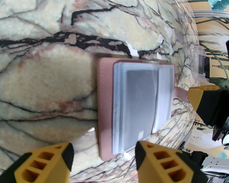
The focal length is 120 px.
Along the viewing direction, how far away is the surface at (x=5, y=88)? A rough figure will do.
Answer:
60 mm
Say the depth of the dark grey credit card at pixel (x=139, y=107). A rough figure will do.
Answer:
125 mm
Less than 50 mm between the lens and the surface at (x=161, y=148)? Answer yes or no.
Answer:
no
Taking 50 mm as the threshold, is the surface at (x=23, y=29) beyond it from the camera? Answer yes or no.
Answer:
yes
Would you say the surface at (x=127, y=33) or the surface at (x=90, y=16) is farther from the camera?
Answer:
the surface at (x=127, y=33)
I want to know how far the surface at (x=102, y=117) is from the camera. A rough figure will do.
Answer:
107 mm
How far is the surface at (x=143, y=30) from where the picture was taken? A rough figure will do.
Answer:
137 mm
